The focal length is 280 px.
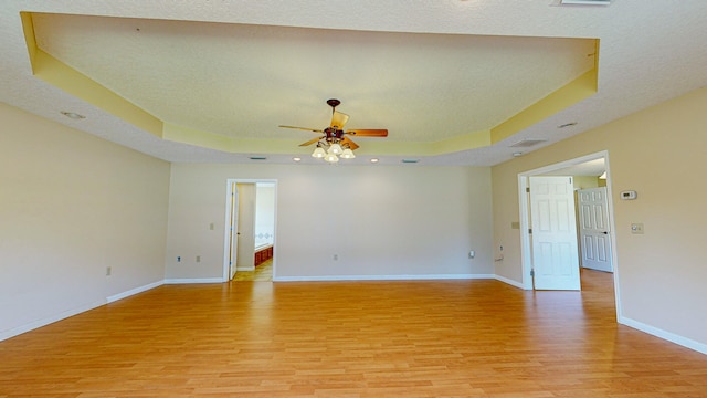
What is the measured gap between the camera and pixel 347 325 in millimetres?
3361

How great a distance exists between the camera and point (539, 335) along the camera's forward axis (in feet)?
10.0

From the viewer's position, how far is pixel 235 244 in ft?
20.8

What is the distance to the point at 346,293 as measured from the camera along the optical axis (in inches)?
189

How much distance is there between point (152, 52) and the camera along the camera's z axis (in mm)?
2379

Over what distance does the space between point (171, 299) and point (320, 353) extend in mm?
3176

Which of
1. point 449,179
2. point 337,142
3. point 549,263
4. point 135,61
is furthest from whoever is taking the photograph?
point 449,179

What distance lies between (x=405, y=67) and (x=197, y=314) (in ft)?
12.8

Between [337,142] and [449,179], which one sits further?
[449,179]

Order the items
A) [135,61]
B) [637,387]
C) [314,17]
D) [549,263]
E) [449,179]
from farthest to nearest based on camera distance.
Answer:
[449,179] → [549,263] → [135,61] → [637,387] → [314,17]

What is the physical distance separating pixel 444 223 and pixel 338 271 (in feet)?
8.06

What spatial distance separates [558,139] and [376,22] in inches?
149

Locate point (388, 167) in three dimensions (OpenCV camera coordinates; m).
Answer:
(0.74, -0.67, 6.06)

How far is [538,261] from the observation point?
16.8ft

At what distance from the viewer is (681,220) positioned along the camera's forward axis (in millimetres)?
2818

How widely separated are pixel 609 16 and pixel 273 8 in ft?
6.59

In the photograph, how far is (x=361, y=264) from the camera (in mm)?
5934

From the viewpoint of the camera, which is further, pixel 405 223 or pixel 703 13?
pixel 405 223

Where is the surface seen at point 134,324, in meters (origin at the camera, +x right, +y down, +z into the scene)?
(-2.62, 1.50, 3.40)

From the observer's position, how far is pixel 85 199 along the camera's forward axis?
3893 millimetres

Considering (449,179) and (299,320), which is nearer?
(299,320)

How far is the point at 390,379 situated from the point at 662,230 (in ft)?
10.6

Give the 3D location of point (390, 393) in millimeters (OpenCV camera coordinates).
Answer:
(265, 1388, 2035)
